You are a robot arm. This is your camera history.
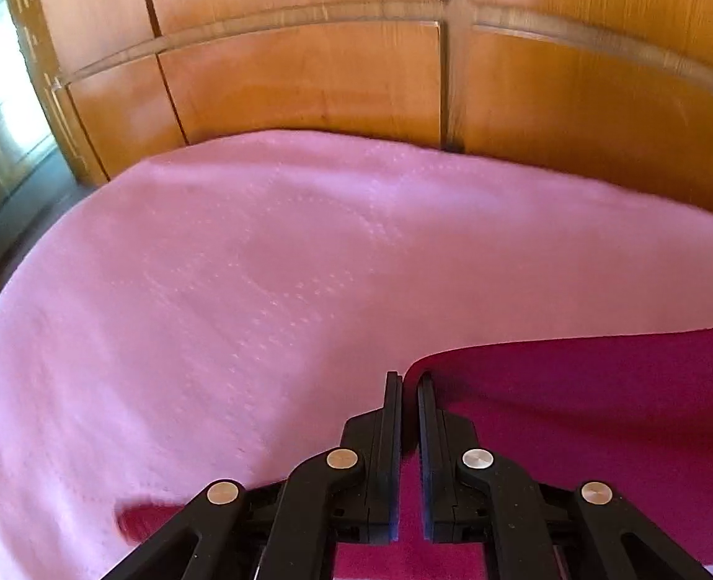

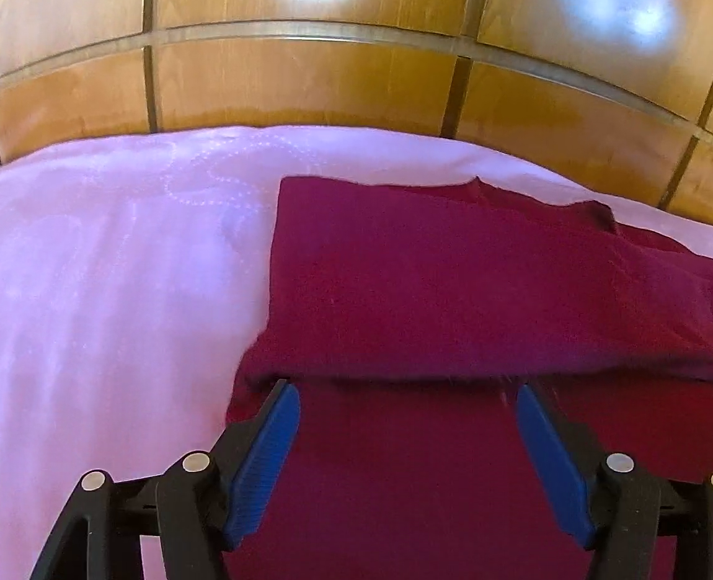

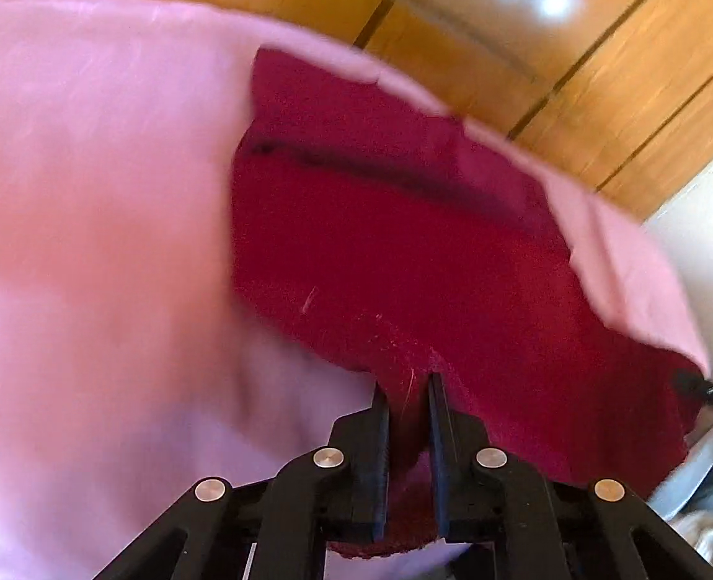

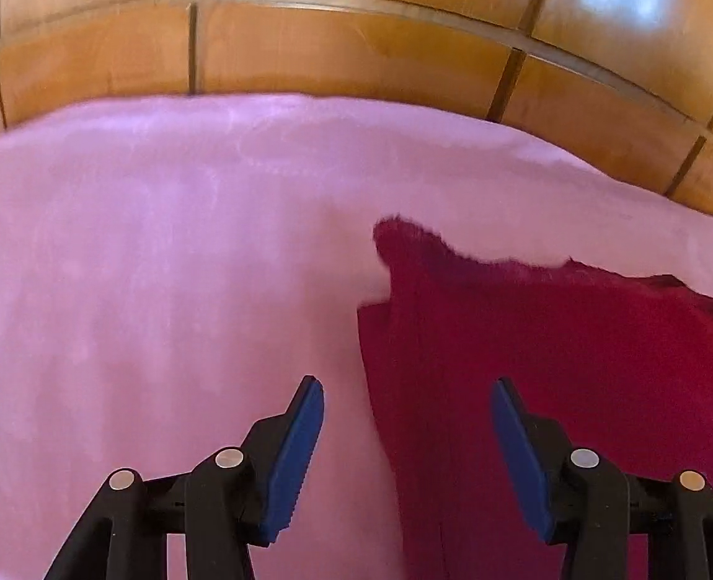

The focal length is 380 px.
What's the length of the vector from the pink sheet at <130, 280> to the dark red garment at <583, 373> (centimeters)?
~27.3cm
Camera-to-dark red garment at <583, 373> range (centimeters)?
~18.0cm
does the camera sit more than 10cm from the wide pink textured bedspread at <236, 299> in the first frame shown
yes
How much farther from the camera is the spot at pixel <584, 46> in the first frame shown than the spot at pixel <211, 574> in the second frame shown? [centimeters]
18.0cm
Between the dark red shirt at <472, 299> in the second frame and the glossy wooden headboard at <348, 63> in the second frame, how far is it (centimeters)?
~32.9cm
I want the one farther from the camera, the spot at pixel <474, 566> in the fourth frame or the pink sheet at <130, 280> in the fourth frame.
the pink sheet at <130, 280> in the fourth frame
